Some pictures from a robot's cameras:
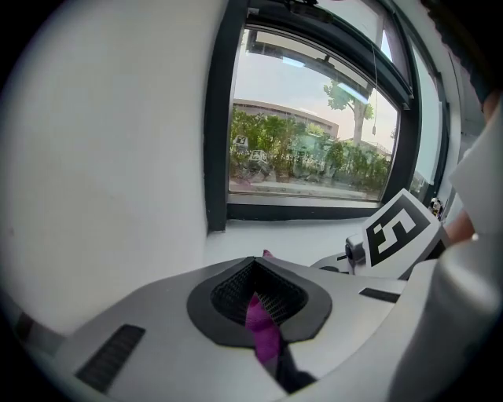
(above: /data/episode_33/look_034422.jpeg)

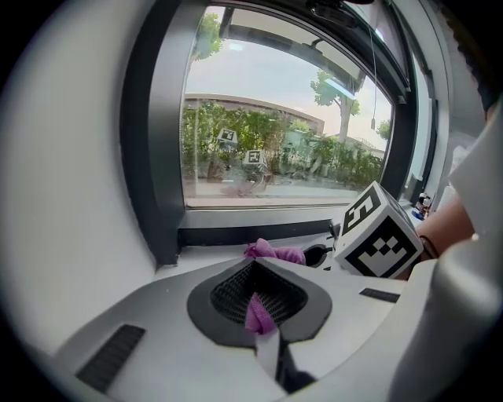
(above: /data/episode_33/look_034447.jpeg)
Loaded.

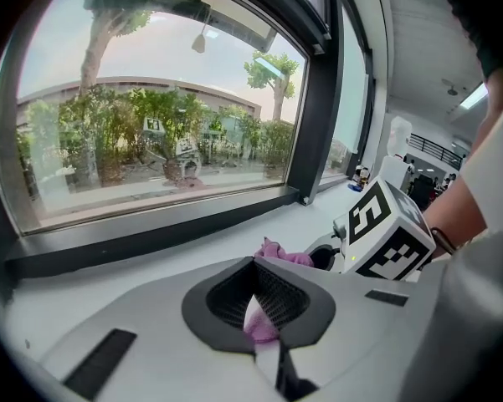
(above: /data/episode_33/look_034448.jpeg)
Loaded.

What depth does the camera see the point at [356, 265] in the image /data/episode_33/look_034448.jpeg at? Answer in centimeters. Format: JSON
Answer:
{"value_cm": 7.5}
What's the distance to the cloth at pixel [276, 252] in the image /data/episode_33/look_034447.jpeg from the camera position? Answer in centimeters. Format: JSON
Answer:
{"value_cm": 17.7}
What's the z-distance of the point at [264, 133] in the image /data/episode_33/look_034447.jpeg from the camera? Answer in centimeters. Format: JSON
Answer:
{"value_cm": 26.8}
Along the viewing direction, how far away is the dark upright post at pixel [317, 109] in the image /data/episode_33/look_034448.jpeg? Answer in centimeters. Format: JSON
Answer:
{"value_cm": 36.2}
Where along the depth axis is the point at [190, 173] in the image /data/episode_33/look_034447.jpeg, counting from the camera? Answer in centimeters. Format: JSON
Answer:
{"value_cm": 25.8}
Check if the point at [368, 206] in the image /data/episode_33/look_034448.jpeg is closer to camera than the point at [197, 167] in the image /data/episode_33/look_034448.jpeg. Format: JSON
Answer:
{"value": true}
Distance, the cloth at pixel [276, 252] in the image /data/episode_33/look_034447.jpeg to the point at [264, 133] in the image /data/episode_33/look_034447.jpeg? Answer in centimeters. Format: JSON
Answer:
{"value_cm": 26.6}
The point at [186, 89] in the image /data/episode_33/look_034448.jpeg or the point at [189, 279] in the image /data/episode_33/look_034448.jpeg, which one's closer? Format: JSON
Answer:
{"value": "point at [189, 279] in the image /data/episode_33/look_034448.jpeg"}
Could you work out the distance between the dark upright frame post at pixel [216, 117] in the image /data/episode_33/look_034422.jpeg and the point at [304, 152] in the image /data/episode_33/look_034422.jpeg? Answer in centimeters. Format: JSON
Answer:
{"value_cm": 31.2}
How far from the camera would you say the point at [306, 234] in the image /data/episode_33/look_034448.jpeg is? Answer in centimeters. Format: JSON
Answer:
{"value_cm": 33.3}
